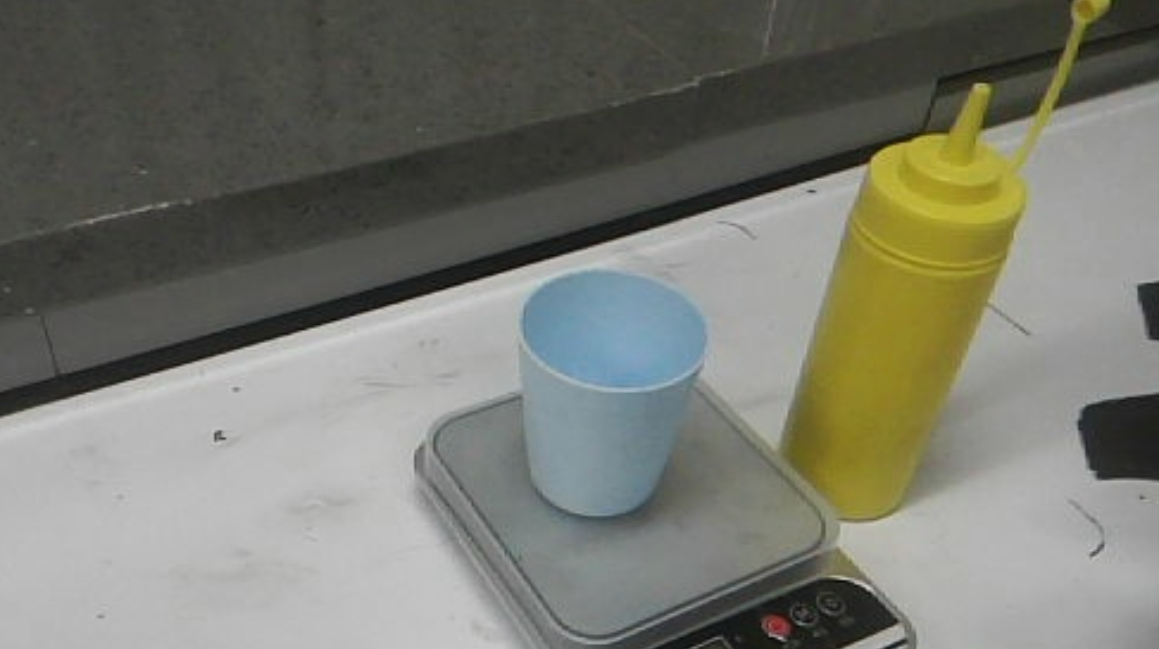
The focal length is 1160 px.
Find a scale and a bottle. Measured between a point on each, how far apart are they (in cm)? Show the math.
Scale: pixel (662, 609), depth ≈ 46.3 cm
Bottle: pixel (936, 210), depth ≈ 44.2 cm
Gap in the image plane ≈ 18.3 cm
Depth gap = 46.3 - 44.2 = 2.1 cm
Total distance = √(gap in the image plane² + depth gap²) = √(18.3² + 2.1²) = 18.4 cm
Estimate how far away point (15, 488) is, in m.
0.543
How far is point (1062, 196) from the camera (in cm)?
77.2
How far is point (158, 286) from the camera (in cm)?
57.7
